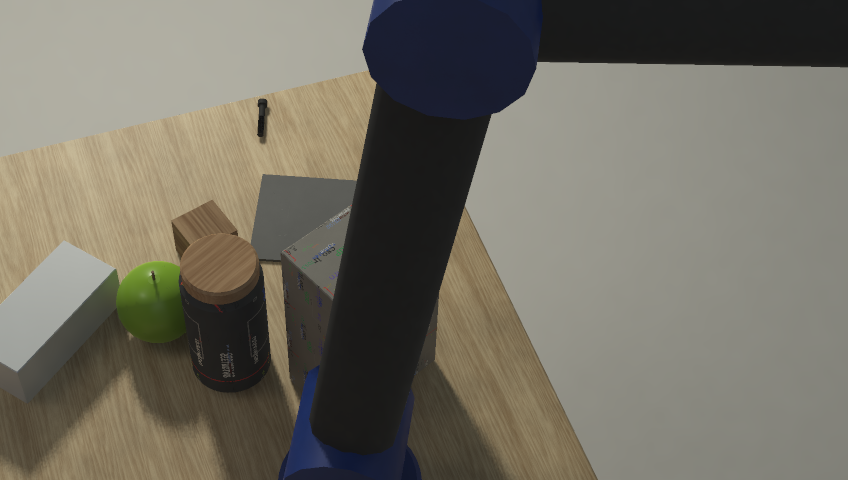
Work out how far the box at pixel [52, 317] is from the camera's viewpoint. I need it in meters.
1.24 m
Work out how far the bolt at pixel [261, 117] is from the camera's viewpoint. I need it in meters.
1.44 m
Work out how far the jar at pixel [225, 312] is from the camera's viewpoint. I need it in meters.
1.16 m
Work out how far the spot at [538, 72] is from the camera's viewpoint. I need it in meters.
2.35 m
